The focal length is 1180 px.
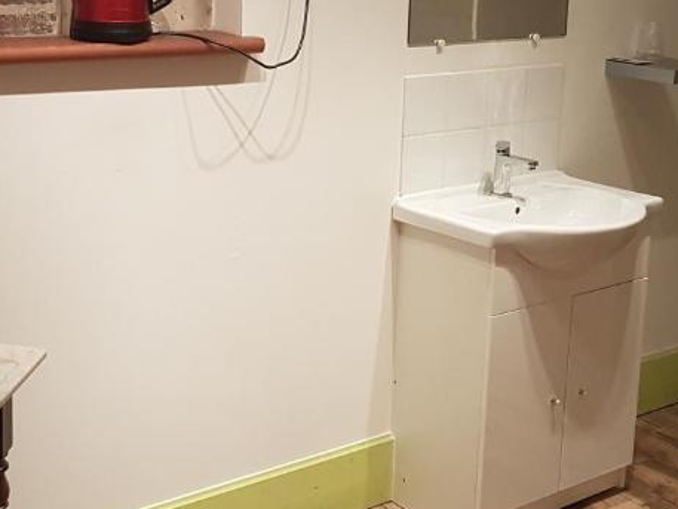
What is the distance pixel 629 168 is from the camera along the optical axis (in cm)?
357

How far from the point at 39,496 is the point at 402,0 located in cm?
143

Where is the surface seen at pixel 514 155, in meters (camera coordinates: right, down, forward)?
(0.47, -0.27, 3.25)

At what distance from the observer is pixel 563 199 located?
315 centimetres

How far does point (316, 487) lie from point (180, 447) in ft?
1.43

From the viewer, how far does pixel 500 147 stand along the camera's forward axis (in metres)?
3.12

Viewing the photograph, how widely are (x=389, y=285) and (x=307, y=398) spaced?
353 mm

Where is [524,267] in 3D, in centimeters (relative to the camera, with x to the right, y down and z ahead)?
(43, 3, 279)

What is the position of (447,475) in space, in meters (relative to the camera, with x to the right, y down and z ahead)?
(0.26, 0.54, 2.97)

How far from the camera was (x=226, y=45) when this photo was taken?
2476 mm

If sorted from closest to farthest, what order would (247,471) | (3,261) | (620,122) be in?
(3,261)
(247,471)
(620,122)

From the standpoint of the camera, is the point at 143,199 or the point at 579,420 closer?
the point at 143,199

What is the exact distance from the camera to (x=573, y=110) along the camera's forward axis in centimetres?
336

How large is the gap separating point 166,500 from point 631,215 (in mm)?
1297

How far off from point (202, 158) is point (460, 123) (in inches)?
31.6

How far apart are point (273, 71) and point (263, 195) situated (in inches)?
11.2

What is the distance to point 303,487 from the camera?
9.73ft

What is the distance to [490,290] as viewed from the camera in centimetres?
275

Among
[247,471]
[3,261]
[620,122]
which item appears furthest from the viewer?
[620,122]

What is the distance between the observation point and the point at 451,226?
110 inches

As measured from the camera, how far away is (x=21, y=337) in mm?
2386

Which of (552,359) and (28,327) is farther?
(552,359)

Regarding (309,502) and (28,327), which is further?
(309,502)
